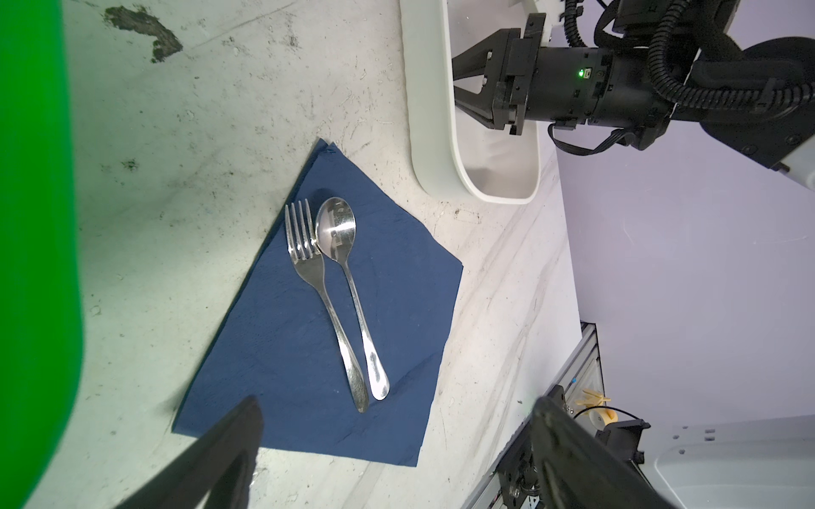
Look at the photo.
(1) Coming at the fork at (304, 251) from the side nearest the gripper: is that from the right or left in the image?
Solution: right
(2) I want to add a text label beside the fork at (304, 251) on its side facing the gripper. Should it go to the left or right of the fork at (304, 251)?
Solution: right
